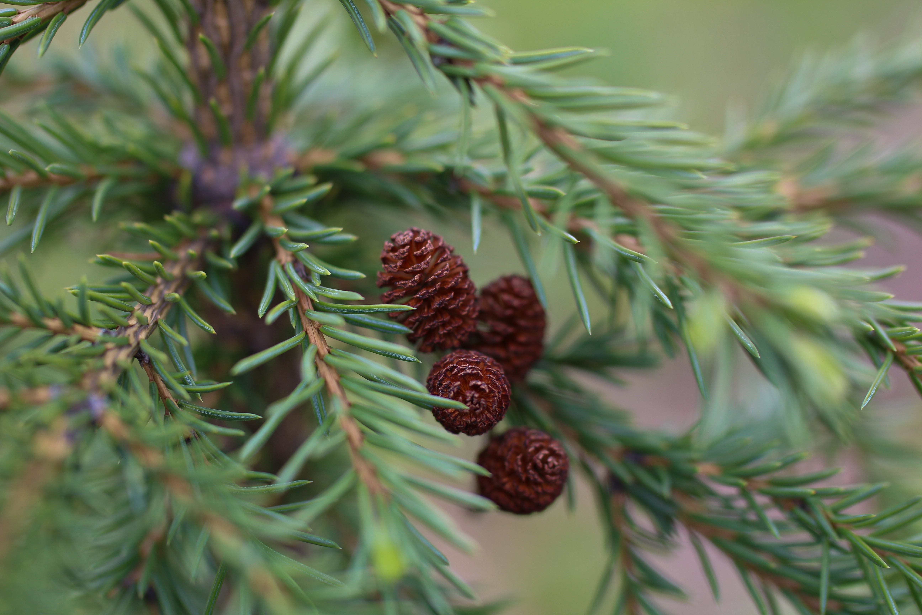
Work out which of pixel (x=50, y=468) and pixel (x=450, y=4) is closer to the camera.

The closer one is pixel (x=50, y=468).

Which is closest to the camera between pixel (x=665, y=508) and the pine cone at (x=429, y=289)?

The pine cone at (x=429, y=289) is nearer the lens.

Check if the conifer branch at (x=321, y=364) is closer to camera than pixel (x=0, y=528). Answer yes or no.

No

